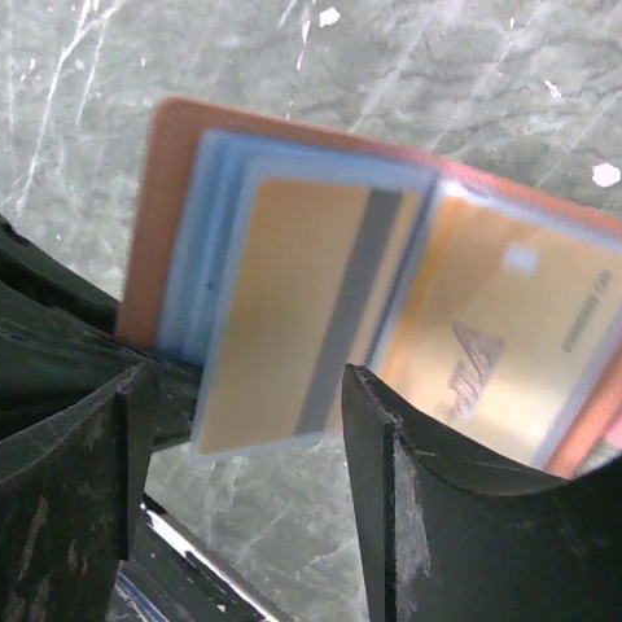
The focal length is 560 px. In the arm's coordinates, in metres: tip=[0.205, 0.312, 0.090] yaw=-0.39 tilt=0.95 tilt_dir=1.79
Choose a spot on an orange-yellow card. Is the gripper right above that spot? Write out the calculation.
Orange-yellow card: pixel (281, 298)
Going straight down, the gripper lands at: (317, 357)
Offset right in the picture ≈ -0.002 m
Offset up in the picture ≈ 0.020 m
Picture right, in the arm's axes = (cos(yaw), sin(yaw)) = (cos(-0.39), sin(-0.39)) = (0.925, -0.380)
Picture up, in the arm's axes = (-sin(yaw), cos(yaw)) = (0.380, 0.925)
Move = offset right × picture right + offset up × picture up = -0.002 × (0.925, -0.380) + 0.020 × (0.380, 0.925) = (0.006, 0.019) m
Goal = tip + move = (0.205, 0.312) + (0.006, 0.019) = (0.211, 0.331) m
Length of the move = √(0.006² + 0.019²) = 0.01992 m
Lined up (within 0.02 m)? 0.01992 < 0.02, so yes
